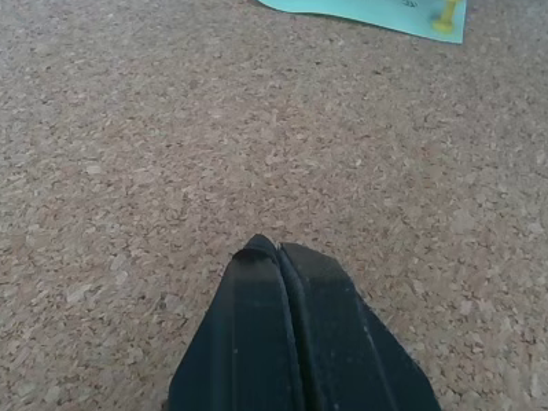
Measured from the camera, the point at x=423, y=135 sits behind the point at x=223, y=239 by 3 cm.
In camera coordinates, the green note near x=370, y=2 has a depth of 20 cm.
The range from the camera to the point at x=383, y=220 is 12 cm.
